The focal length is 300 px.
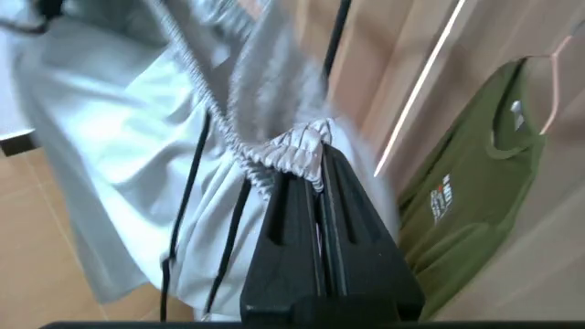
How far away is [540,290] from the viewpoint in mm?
722

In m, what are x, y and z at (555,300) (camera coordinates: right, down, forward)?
(0.631, 0.322, 0.710)

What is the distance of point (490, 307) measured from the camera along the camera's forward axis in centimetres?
83.9

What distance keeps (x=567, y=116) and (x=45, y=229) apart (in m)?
1.61

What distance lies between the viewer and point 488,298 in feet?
2.73

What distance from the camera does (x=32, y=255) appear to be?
1065 millimetres

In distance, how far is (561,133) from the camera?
21.61 inches

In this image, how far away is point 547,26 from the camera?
50.3 centimetres

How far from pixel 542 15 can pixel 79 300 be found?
4.724ft

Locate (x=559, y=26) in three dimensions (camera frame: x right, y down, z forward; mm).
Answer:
(446, -232, 493)

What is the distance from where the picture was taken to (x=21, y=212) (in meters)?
1.18

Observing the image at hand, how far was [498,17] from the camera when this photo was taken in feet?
1.78

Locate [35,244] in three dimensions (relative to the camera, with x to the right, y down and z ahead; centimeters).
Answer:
(-95.7, 29.2, 109.3)

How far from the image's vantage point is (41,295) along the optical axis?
975mm

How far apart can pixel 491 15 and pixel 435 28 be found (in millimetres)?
101

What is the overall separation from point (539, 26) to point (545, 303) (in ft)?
2.13
